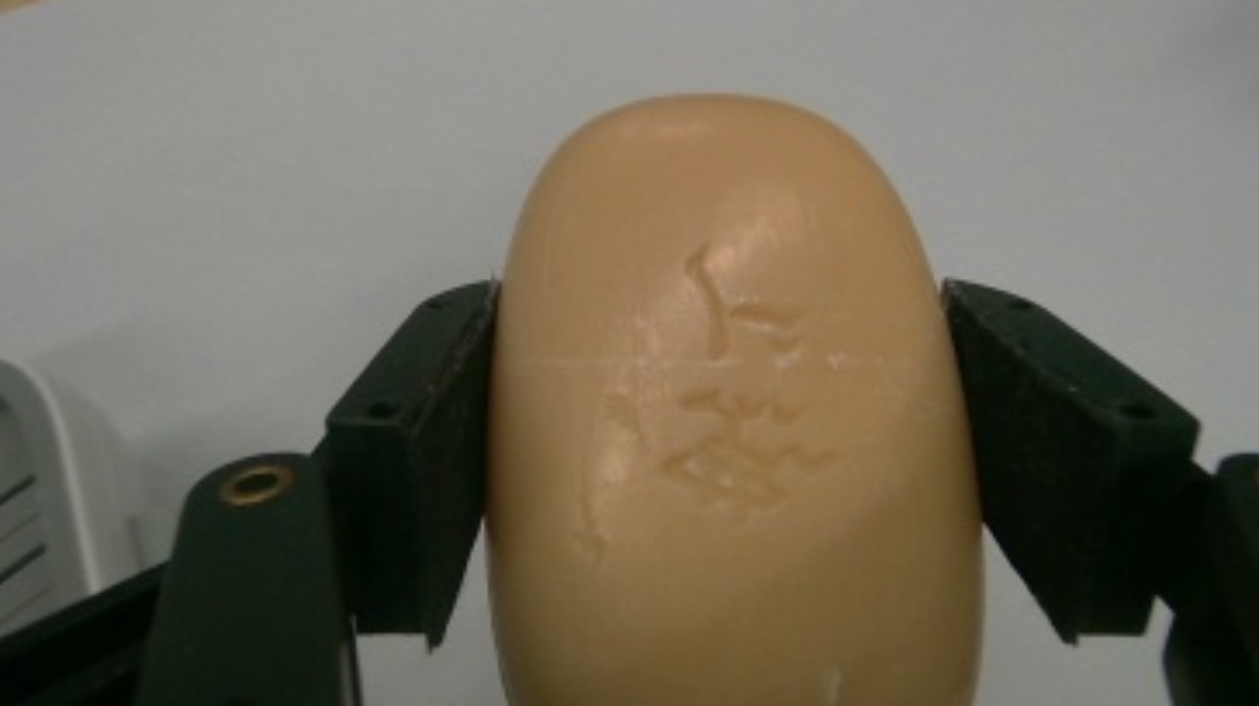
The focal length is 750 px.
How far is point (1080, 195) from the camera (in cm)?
24.1
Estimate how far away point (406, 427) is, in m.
0.066
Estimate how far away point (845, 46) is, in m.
0.281
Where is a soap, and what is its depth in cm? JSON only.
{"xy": [734, 513], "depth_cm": 6.8}
